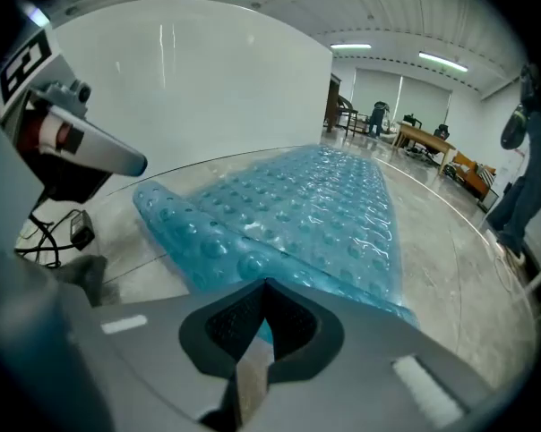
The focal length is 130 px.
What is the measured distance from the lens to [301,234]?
0.209m

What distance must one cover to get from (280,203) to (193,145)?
0.368 metres

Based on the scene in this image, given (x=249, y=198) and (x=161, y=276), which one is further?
(x=249, y=198)

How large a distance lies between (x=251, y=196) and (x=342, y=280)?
0.731ft

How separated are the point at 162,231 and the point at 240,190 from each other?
0.596 ft

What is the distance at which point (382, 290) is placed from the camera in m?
0.138

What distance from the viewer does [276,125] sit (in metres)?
0.533

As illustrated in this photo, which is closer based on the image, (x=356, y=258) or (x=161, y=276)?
(x=161, y=276)

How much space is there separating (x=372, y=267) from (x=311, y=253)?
9.5cm

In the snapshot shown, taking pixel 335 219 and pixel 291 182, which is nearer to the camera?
pixel 335 219

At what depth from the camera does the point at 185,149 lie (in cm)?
37.7

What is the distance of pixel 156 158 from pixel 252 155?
0.343m

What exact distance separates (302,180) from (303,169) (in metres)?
0.085

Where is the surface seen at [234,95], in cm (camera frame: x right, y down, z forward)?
(-12.1, -41.2, 35.8)

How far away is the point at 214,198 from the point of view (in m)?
0.271

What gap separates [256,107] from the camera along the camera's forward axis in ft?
1.421

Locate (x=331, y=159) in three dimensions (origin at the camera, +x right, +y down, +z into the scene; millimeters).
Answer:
(268, -244, 536)

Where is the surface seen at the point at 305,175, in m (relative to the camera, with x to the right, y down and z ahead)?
(0.103, -0.117, 0.378)

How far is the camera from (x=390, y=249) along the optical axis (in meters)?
0.188

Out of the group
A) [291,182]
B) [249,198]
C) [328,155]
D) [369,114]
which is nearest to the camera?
[249,198]

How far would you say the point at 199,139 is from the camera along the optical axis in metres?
0.385

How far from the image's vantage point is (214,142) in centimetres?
42.5

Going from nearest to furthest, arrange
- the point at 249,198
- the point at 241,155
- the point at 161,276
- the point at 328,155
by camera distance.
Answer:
1. the point at 161,276
2. the point at 249,198
3. the point at 241,155
4. the point at 328,155
